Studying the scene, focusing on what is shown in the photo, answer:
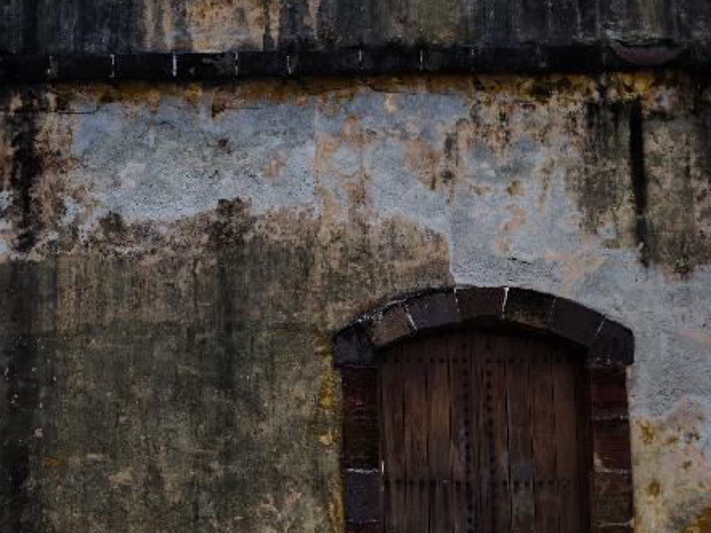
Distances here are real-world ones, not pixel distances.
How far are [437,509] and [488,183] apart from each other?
5.92ft

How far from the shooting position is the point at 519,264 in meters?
6.83

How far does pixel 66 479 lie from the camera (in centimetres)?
651

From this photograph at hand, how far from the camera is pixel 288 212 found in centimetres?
682

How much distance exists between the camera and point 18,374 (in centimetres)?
660

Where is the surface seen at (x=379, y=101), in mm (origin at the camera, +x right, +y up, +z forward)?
(131, 925, 6977)

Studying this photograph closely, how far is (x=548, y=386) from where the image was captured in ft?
22.5

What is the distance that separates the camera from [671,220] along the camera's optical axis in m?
6.93

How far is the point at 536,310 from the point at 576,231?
50cm

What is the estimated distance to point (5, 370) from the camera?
260 inches

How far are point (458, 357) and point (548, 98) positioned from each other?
5.02ft

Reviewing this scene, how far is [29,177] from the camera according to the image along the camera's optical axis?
6820mm

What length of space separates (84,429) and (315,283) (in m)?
1.50

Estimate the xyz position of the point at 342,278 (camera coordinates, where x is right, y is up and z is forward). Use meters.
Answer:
(-0.07, -0.07, 6.76)

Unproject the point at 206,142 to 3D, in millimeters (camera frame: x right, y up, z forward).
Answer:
(-841, 703, 6890)

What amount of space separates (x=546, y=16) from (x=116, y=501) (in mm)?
3599

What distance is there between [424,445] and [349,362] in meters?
0.62

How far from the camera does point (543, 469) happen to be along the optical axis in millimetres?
6765
